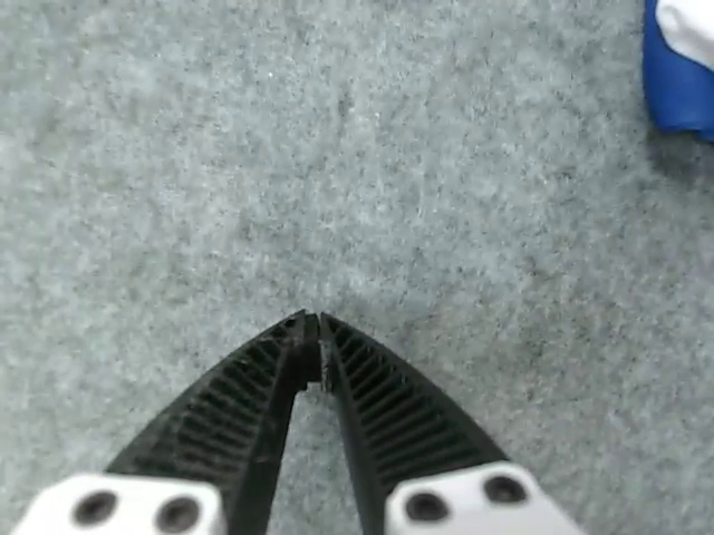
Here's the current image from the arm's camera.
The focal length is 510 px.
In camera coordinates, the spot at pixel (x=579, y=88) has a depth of 14 cm.
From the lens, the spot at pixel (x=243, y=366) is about 11 cm away.
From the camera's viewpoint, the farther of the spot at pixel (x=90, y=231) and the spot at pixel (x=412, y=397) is the spot at pixel (x=90, y=231).
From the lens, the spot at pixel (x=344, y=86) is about 14 cm away.
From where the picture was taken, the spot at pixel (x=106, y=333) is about 13 cm away.
